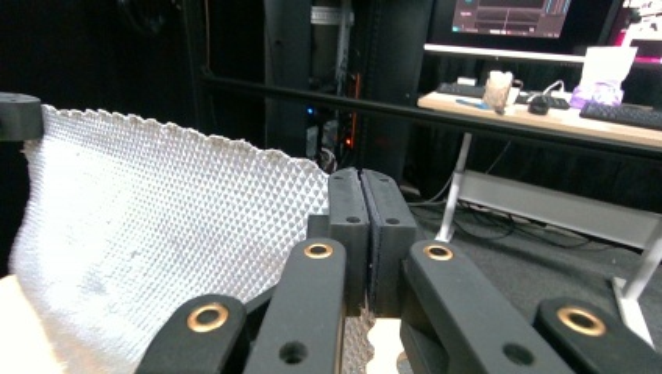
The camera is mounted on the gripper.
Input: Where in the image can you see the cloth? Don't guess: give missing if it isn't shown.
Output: (156, 234)
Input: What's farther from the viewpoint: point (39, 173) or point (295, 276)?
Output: Point (39, 173)
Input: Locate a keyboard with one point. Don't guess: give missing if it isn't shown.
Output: (617, 109)
